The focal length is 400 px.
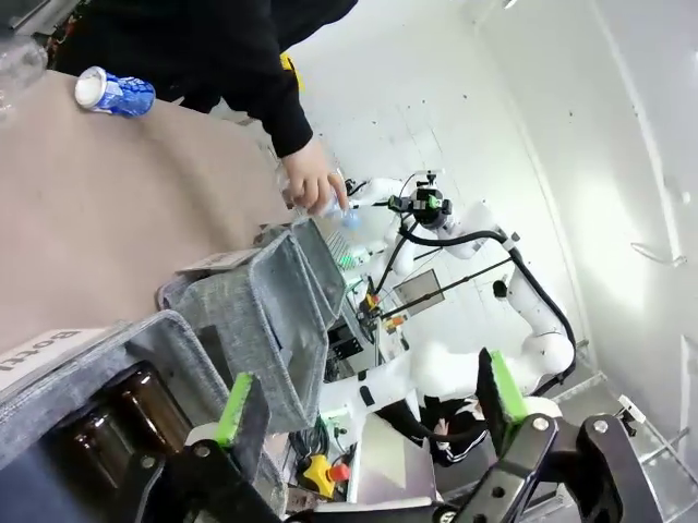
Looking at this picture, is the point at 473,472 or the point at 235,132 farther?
the point at 473,472

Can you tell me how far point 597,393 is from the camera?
3.108m

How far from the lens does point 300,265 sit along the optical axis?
2.231 ft

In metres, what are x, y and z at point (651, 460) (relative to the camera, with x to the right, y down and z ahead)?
(2.230, 1.424, 2.045)

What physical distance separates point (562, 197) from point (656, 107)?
1556mm

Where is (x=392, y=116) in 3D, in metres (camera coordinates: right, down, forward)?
(0.388, -1.394, 3.437)

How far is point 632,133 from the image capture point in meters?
1.864

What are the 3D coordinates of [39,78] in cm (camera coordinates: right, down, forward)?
(-35.0, -21.3, 30.8)

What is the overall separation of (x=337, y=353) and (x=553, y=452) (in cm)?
214.8

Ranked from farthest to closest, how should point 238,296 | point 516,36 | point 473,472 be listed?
point 473,472, point 516,36, point 238,296

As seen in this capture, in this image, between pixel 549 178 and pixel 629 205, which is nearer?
pixel 629 205

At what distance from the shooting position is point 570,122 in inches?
97.29

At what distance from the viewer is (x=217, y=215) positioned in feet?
2.187

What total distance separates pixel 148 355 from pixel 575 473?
0.357 m

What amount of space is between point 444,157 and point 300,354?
315.9 centimetres

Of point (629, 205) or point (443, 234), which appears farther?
point (629, 205)

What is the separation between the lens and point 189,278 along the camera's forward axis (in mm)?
490

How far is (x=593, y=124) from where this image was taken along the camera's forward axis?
221.5cm

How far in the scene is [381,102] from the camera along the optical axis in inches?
134.63

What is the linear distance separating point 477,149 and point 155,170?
336.4cm

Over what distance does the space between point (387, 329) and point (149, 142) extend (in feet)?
7.054

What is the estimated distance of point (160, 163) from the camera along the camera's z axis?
53.8cm

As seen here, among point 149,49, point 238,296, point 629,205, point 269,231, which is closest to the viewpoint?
point 238,296
